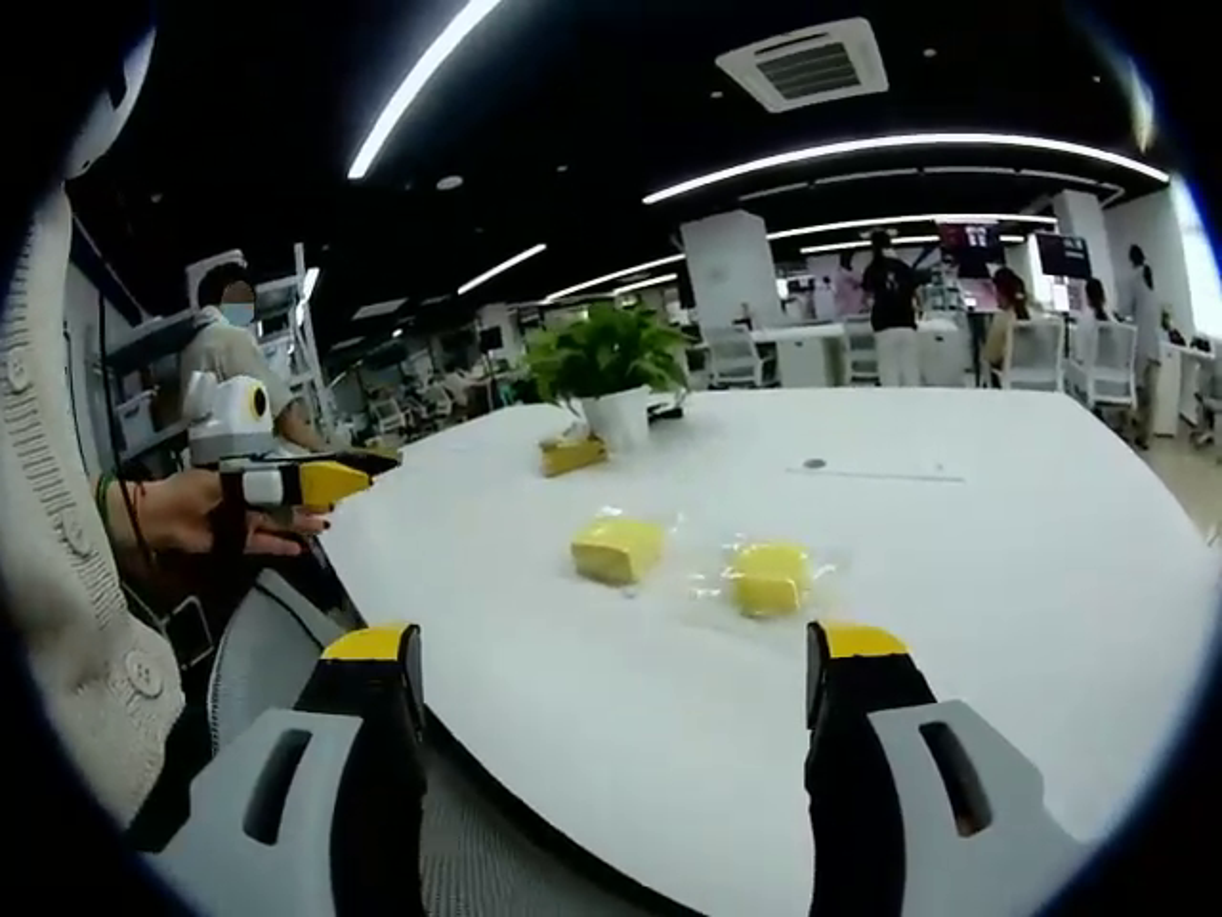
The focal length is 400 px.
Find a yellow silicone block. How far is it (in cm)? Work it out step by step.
Pixel: (617, 553)
Edges: (571, 544), (658, 558)
Size in the image = sqrt((658 - 571)^2 + (558 - 544)^2) = 88 px
Actual size ≈ 9.9 cm
Depth = focal length * actual size / size in the image = 400 * 9.9 / 88 = 45.0 cm
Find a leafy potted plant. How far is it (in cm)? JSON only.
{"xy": [604, 362], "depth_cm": 77.2}
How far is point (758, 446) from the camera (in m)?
0.74
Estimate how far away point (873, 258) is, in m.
2.15
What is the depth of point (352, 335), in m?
5.20
